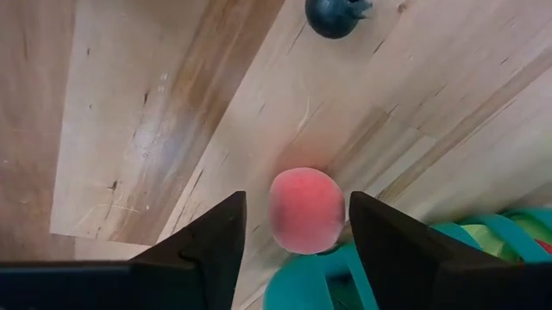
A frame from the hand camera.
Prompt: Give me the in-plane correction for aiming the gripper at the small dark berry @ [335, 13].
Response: right by 0.1 inches, up by 2.6 inches

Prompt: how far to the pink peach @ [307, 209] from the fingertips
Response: 0.4 inches

